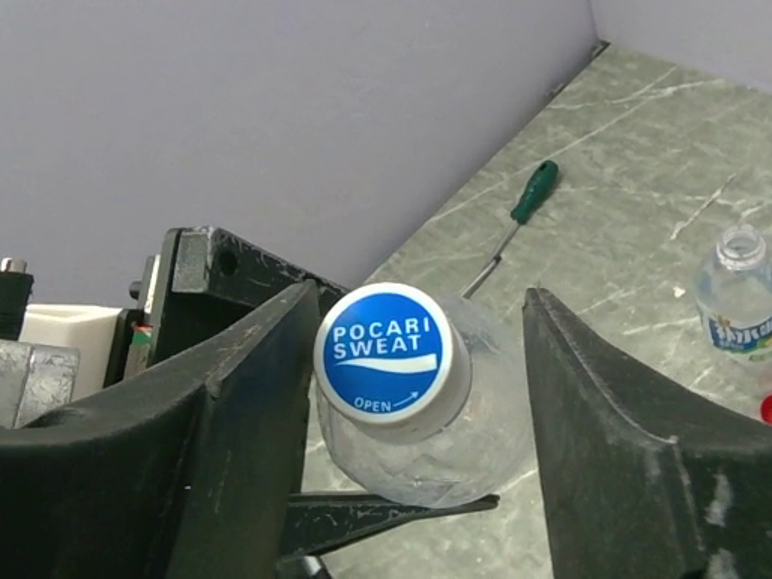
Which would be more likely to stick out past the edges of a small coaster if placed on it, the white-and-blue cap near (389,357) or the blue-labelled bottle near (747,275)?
the blue-labelled bottle

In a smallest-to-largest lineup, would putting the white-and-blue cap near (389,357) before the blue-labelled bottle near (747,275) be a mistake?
no

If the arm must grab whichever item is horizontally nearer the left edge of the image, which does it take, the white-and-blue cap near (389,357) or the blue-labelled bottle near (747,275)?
the white-and-blue cap

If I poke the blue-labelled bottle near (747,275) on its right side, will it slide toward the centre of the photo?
yes

